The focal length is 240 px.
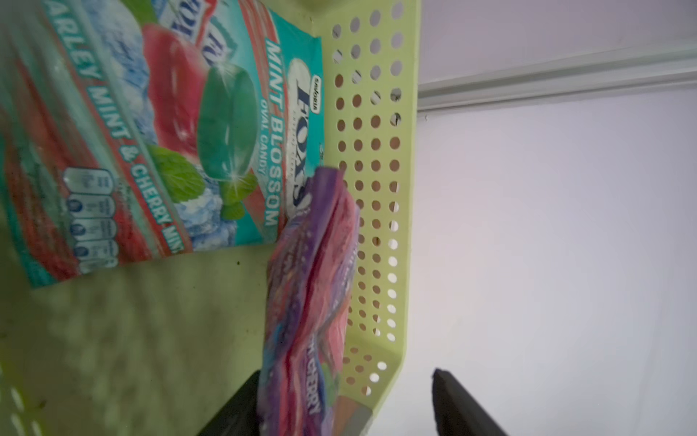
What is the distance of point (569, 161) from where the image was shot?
0.936 ft

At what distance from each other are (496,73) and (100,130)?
371mm

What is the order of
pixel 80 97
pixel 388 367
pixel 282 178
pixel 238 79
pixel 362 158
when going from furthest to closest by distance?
1. pixel 388 367
2. pixel 362 158
3. pixel 282 178
4. pixel 238 79
5. pixel 80 97

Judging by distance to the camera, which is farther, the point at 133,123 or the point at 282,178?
the point at 282,178

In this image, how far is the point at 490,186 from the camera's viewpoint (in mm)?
326

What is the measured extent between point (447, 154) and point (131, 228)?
0.360 meters

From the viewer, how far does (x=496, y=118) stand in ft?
1.055

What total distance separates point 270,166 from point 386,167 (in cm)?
8.4

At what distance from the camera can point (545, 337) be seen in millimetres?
292

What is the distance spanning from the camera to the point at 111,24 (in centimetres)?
7.6

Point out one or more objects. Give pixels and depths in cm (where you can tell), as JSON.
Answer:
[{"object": "pale green basket", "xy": [377, 150], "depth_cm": 17.8}, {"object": "purple candy bag", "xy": [313, 283]}, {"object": "teal bag", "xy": [170, 132], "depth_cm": 9.4}]

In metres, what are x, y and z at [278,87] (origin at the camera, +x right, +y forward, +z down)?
(-0.038, 0.132, -0.073)

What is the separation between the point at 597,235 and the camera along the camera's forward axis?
0.271 m

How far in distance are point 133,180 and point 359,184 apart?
0.452 feet

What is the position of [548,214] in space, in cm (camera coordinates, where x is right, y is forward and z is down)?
(24.2, 29.4, -2.0)

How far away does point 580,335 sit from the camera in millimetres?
276

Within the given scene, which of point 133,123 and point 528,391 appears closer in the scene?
point 133,123

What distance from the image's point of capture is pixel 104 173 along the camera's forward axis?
0.083m
